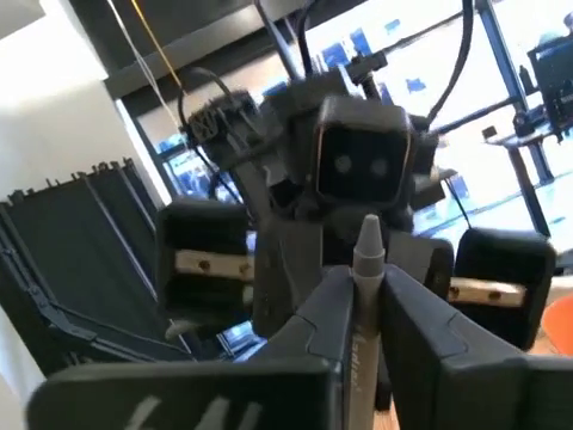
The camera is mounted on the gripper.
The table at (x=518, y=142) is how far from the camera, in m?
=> 1.93 m.
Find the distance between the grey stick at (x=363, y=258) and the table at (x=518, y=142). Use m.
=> 2.24 m.
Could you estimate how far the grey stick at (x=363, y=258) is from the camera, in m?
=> 0.09 m.
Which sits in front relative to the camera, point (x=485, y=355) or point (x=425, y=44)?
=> Point (x=485, y=355).
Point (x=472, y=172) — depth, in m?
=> 3.18 m.
